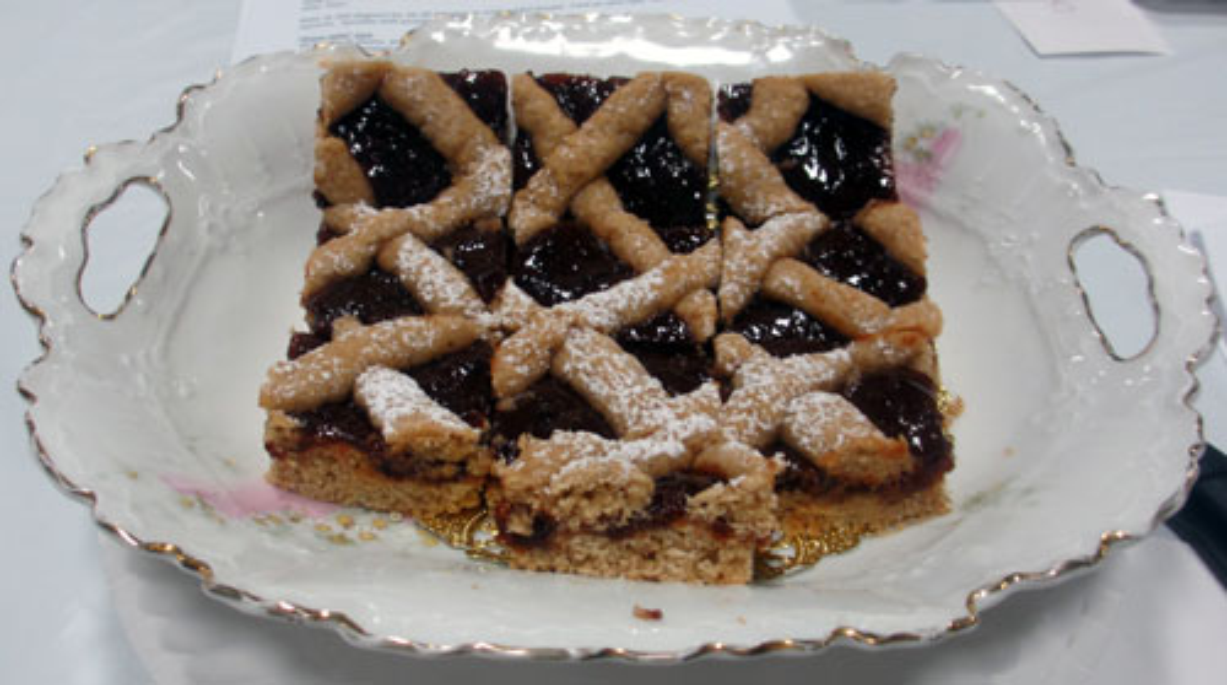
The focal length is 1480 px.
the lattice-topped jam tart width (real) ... 6.9 inches
